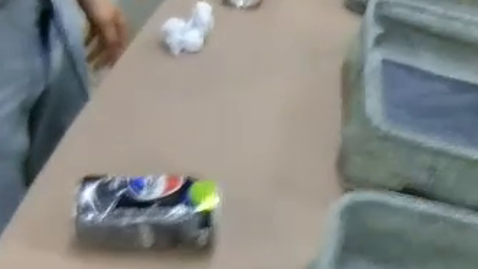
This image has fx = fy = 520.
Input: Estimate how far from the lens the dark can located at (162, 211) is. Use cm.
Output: 37.8 cm
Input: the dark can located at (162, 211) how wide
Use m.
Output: 0.057 m
